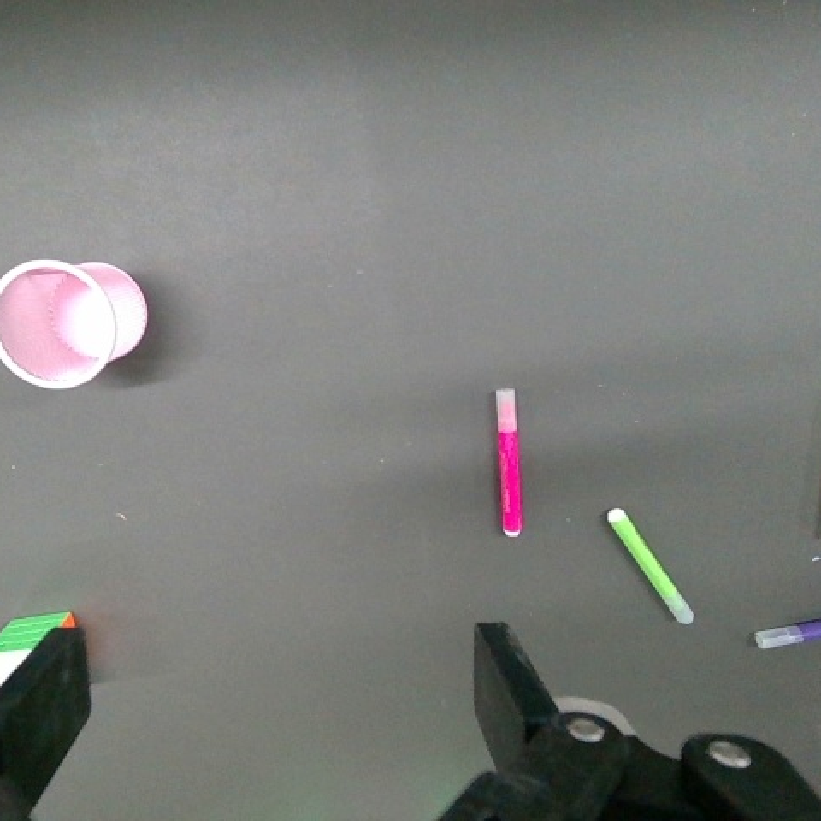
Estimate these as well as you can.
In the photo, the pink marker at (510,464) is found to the right of the gripper.
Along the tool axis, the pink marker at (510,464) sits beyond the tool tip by 41.0 cm.
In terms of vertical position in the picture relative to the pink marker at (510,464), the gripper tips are further down.
